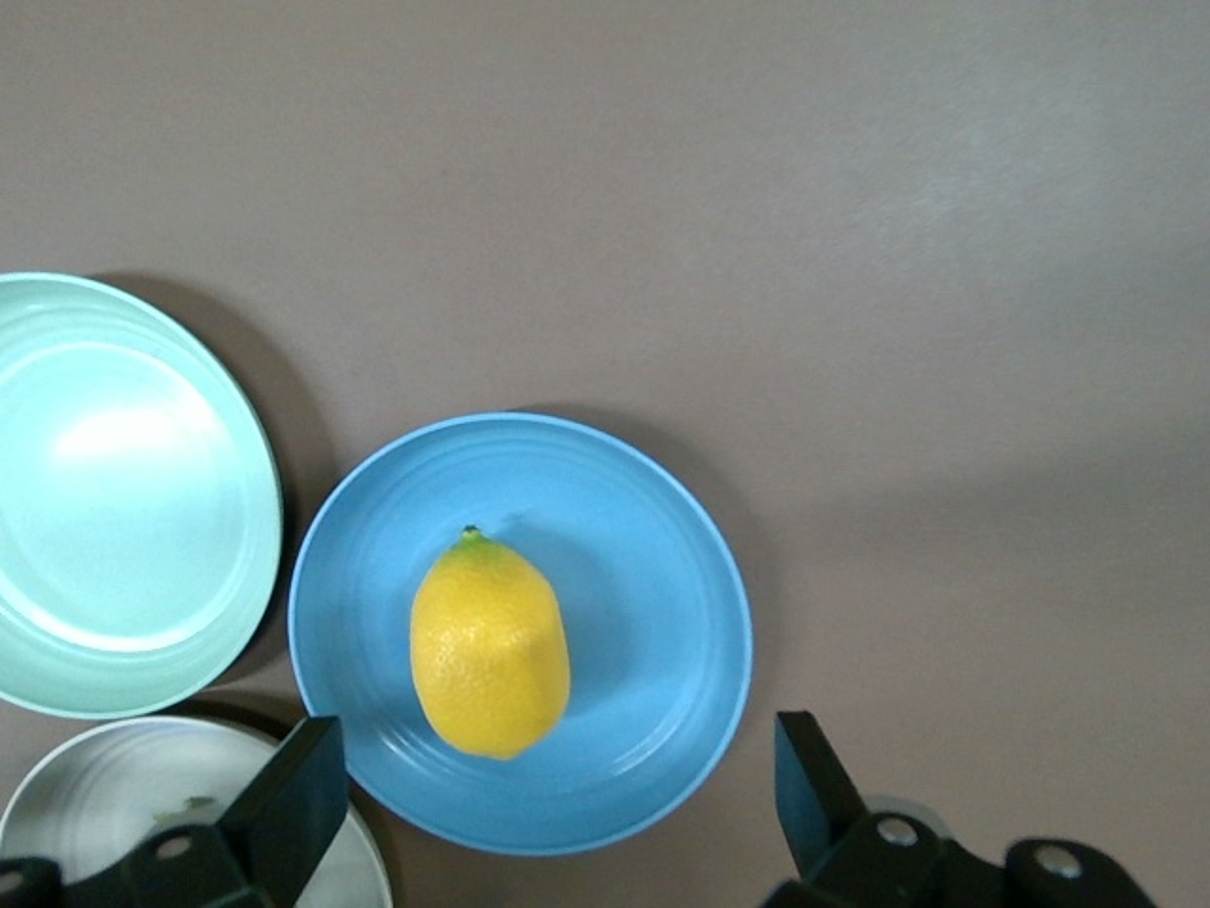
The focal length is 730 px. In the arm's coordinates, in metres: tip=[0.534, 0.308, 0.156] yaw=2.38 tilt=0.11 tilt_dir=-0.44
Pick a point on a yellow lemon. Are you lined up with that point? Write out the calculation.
Yellow lemon: pixel (490, 649)
Spot straight below the gripper: (618, 545)
Offset right in the picture ≈ -0.042 m
Offset up in the picture ≈ -0.025 m
Picture right, in the arm's axes = (cos(yaw), sin(yaw)) = (cos(2.38), sin(2.38)) = (-0.724, 0.690)
Picture up, in the arm's axes = (-sin(yaw), cos(yaw)) = (-0.690, -0.724)
Move = offset right × picture right + offset up × picture up = -0.042 × (-0.724, 0.690) + (-0.025) × (-0.690, -0.724) = (0.048, -0.011) m
Target = tip + move = (0.534, 0.308) + (0.048, -0.011) = (0.582, 0.297) m
Distance to move = √(0.048² + (-0.011)²) = 0.049 m
Lined up (within 0.02 m)? 0.049 ≥ 0.02, so no
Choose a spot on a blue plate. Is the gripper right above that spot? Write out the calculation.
Blue plate: pixel (643, 568)
Spot straight below the gripper: (618, 545)
Offset right in the picture ≈ 0.011 m
Offset up in the picture ≈ -0.010 m
Picture right, in the arm's axes = (cos(yaw), sin(yaw)) = (cos(2.38), sin(2.38)) = (-0.724, 0.690)
Picture up, in the arm's axes = (-sin(yaw), cos(yaw)) = (-0.690, -0.724)
Move = offset right × picture right + offset up × picture up = 0.011 × (-0.724, 0.690) + (-0.010) × (-0.690, -0.724) = (-0.001, 0.015) m
Target = tip + move = (0.534, 0.308) + (-0.001, 0.015) = (0.533, 0.323) m
Distance to move = √((-0.001)² + 0.015²) = 0.015 m
Lined up (within 0.02 m)? 0.015 < 0.02, so yes
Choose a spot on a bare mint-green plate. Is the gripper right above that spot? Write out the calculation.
Bare mint-green plate: pixel (114, 492)
Spot straight below the gripper: (618, 545)
Offset right in the picture ≈ -0.223 m
Offset up in the picture ≈ 0.022 m
Picture right, in the arm's axes = (cos(yaw), sin(yaw)) = (cos(2.38), sin(2.38)) = (-0.724, 0.690)
Picture up, in the arm's axes = (-sin(yaw), cos(yaw)) = (-0.690, -0.724)
Move = offset right × picture right + offset up × picture up = -0.223 × (-0.724, 0.690) + 0.022 × (-0.690, -0.724) = (0.146, -0.170) m
Target = tip + move = (0.534, 0.308) + (0.146, -0.170) = (0.680, 0.138) m
Distance to move = √(0.146² + (-0.170)²) = 0.224 m
Lined up (within 0.02 m)? 0.224 ≥ 0.02, so no
